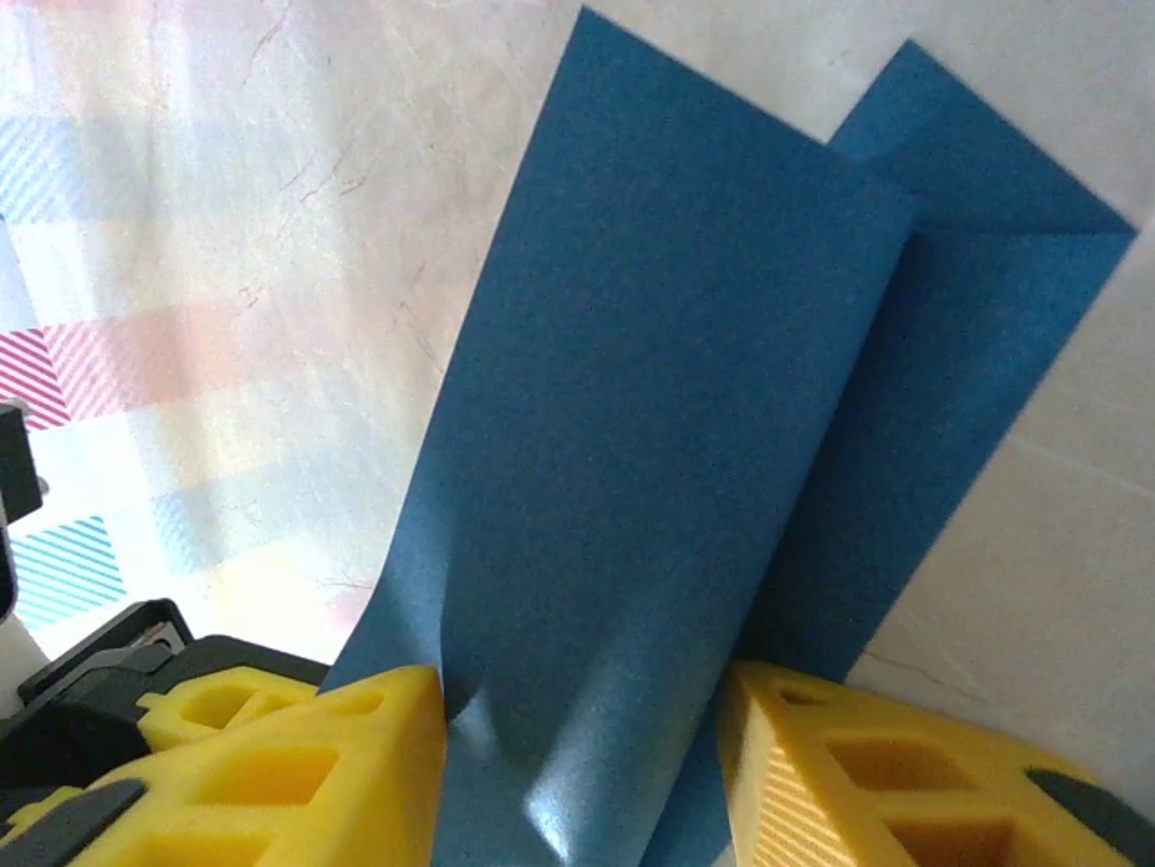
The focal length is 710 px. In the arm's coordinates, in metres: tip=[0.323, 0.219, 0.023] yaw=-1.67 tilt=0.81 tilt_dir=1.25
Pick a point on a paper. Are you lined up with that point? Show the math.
Paper: pixel (686, 416)
Spot straight below the gripper: (588, 698)
Gap right in the image: about 0.011 m
Gap up in the image: about 0.040 m
Image right, in the arm's axes = (cos(yaw), sin(yaw)) = (cos(-1.67), sin(-1.67)) = (-0.099, -0.995)
Image up, in the arm's axes = (-sin(yaw), cos(yaw)) = (0.995, -0.099)
Move = gap right * image right + gap up * image up = 0.011 * (-0.099, -0.995) + 0.040 * (0.995, -0.099) = (0.039, -0.015) m
New position = tip + move = (0.323, 0.219) + (0.039, -0.015) = (0.362, 0.204) m
Distance to move = sqrt(0.039^2 + (-0.015)^2) = 0.042 m
Lined up (within 0.02 m)? 0.042 >= 0.02, so no
